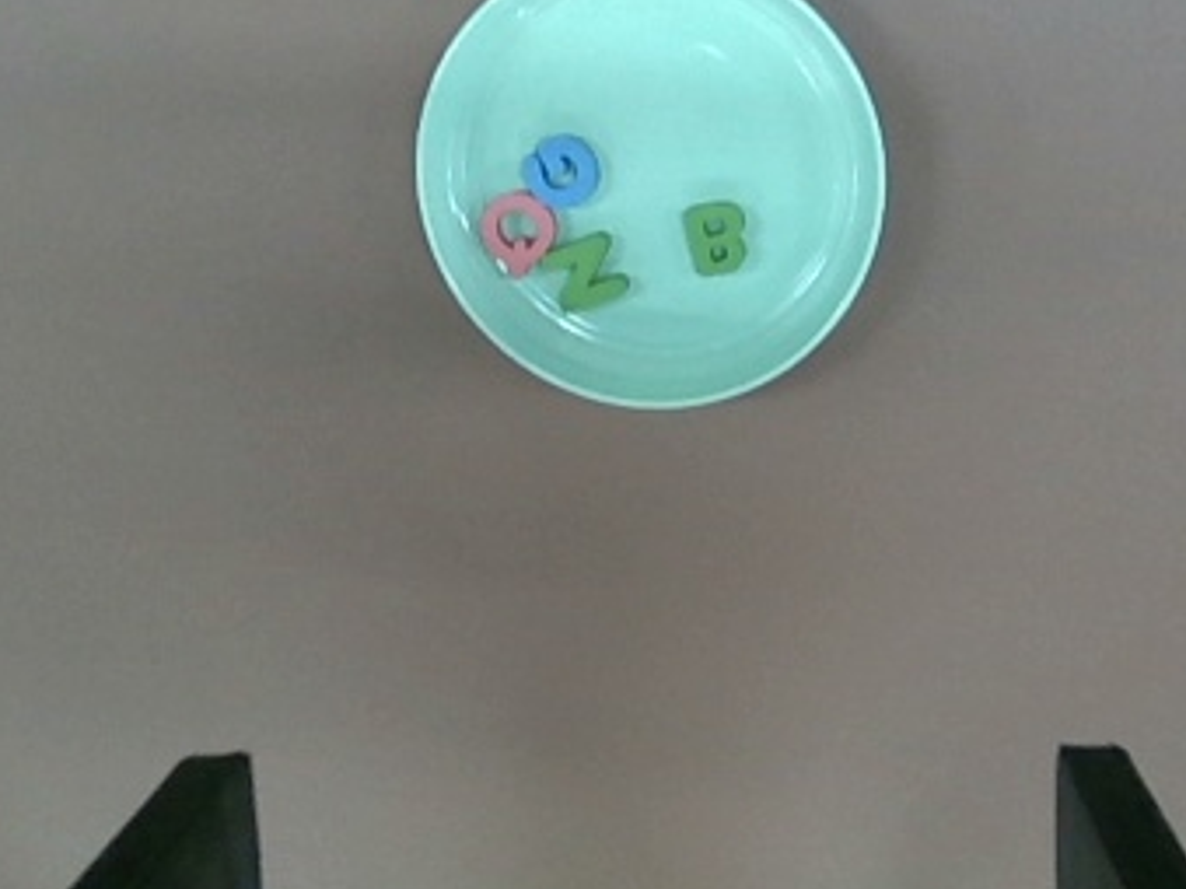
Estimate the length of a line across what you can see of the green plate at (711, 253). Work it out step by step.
Real size ≈ 19.8 cm
Edge pixels: (418, 175), (883, 175)
Apparent size = 883 − 418 = 465 px
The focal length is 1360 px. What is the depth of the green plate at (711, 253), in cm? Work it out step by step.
Depth = focal length × real size ÷ apparent size = 1360 × 19.8 ÷ 465 = 57.9 cm
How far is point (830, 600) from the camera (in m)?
0.633
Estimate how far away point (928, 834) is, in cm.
65.7
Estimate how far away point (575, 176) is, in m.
0.587
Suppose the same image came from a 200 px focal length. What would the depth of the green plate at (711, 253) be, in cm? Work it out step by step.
Depth = focal length × real size ÷ apparent size = 200 × 19.8 ÷ 465 = 8.5 cm
